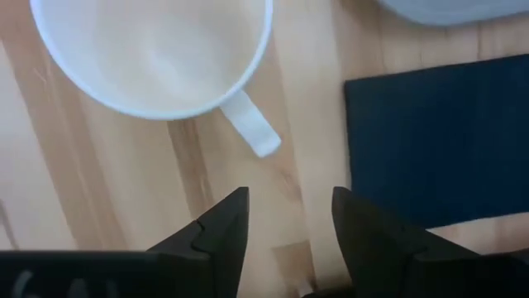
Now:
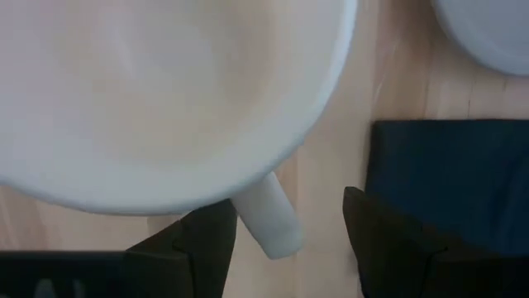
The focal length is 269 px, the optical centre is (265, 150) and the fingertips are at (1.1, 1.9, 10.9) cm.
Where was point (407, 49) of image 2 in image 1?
[357, 23]
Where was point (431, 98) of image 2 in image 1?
[387, 58]
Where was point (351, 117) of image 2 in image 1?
[325, 82]
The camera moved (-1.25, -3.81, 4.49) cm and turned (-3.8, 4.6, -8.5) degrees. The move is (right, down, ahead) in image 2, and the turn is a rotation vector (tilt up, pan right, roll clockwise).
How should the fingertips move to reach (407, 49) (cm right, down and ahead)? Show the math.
Match in image 1: (357, 23)
Lens distortion: small
With the camera's turn undone = (357, 23) rotated by (3.8, -4.6, 8.5) degrees = (355, 18)
Parallax in x = 355 - 407 = -52 px
Pixels from centre = 355 - 265 = 90 px
Depth = (focal length * move right - pixels from centre * move ahead) / parallax = (269 * (-1.25) - 90 * 4.49) / (-52) = (-336.25 - 404.1) / (-52) = -740.35 / (-52) = 14.2 cm
Right of the camera = (x - centre x) * depth / focal length = (407 - 265) * 14.2 / 269 = 7.5 cm
Down from the camera = (y - centre y) * depth / focal length = (49 - 150) * 14.2 / 269 = -5.3 cm
Offset = (right, down, depth) - fingertips = (7.5, -5.3, 14.2) - (1.1, 1.9, 10.9) = (6.4, -7.2, 3.3) cm
Between the fingers? no
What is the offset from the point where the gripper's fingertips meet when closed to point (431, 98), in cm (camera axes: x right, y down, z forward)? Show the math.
Match in image 1: (387, 58)
Lens distortion: small
With the camera's turn undone = (387, 58) rotated by (3.8, -4.6, 8.5) degrees = (378, 59)
Parallax in x = 378 - 431 = -53 px
Pixels from centre = 378 - 265 = 113 px
Depth = (focal length * move right - pixels from centre * move ahead) / parallax = (269 * (-1.25) - 113 * 4.49) / (-53) = (-336.25 - 507.37) / (-53) = -843.62 / (-53) = 15.9 cm
Right of the camera = (x - centre x) * depth / focal length = (431 - 265) * 15.9 / 269 = 9.8 cm
Down from the camera = (y - centre y) * depth / focal length = (98 - 150) * 15.9 / 269 = -3.1 cm
Offset = (right, down, depth) - fingertips = (9.8, -3.1, 15.9) - (1.1, 1.9, 10.9) = (8.7, -5.0, 5.0) cm
Between the fingers? no
